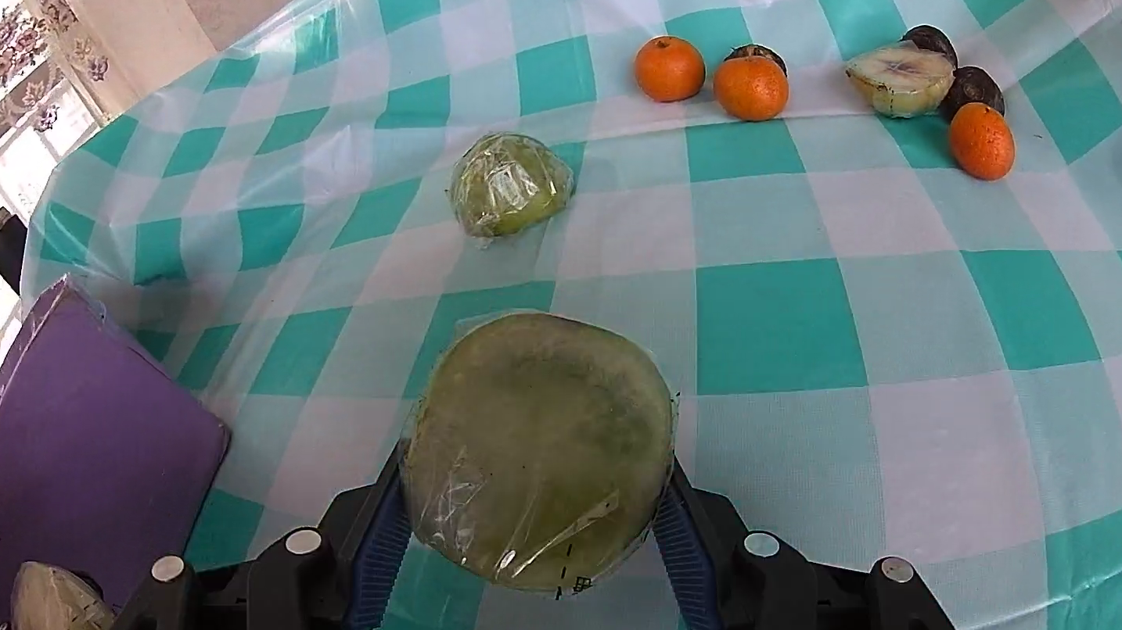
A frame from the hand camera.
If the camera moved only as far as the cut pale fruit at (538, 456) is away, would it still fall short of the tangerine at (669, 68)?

yes

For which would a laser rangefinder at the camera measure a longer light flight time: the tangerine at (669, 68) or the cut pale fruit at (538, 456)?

the tangerine

